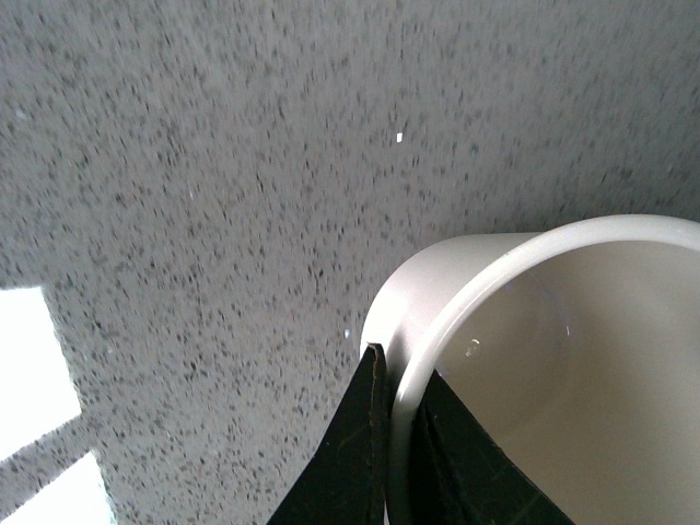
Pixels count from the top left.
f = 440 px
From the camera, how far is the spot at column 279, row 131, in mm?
187 mm
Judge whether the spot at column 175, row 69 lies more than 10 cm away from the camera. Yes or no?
Yes
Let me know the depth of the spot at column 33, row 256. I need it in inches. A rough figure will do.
7 in
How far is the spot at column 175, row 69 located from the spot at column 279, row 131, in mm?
51 mm
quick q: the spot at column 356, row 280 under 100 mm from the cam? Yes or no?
No
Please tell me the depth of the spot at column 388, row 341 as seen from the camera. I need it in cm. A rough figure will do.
10 cm
